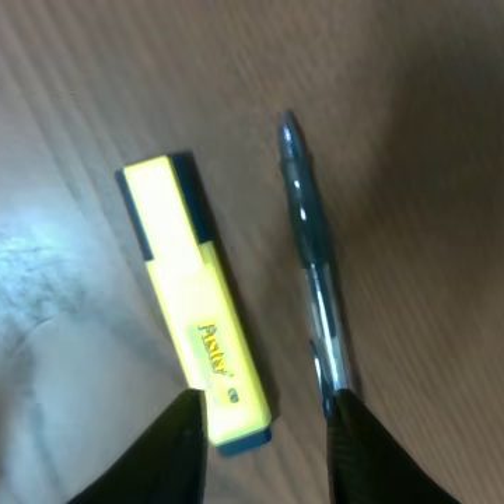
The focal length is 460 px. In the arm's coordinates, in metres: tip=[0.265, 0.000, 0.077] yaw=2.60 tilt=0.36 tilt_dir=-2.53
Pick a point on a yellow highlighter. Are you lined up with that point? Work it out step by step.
Yellow highlighter: pixel (198, 300)
Where the gripper would land: (230, 320)
Offset right in the picture ~ -0.012 m
Offset up in the picture ~ 0.008 m
Picture right, in the arm's axes = (cos(yaw), sin(yaw)) = (cos(2.60), sin(2.60)) = (-0.857, 0.516)
Picture up, in the arm's axes = (-sin(yaw), cos(yaw)) = (-0.516, -0.857)
Move = offset right * picture right + offset up * picture up = -0.012 * (-0.857, 0.516) + 0.008 * (-0.516, -0.857) = (0.006, -0.013) m
Target = tip + move = (0.265, 0.000) + (0.006, -0.013) = (0.271, -0.013) m
Distance to move = sqrt(0.006**2 + (-0.013)**2) = 0.014 m
Lined up (within 0.02 m)? 0.014 < 0.02, so yes
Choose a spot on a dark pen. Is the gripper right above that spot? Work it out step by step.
Dark pen: pixel (315, 282)
Where the gripper would land: (230, 320)
Offset right in the picture ~ 0.035 m
Offset up in the picture ~ 0.012 m
Picture right, in the arm's axes = (cos(yaw), sin(yaw)) = (cos(2.60), sin(2.60)) = (-0.857, 0.516)
Picture up, in the arm's axes = (-sin(yaw), cos(yaw)) = (-0.516, -0.857)
Move = offset right * picture right + offset up * picture up = 0.035 * (-0.857, 0.516) + 0.012 * (-0.516, -0.857) = (-0.036, 0.008) m
Target = tip + move = (0.265, 0.000) + (-0.036, 0.008) = (0.229, 0.008) m
Distance to move = sqrt((-0.036)**2 + 0.008**2) = 0.037 m
Lined up (within 0.02 m)? 0.037 >= 0.02, so no
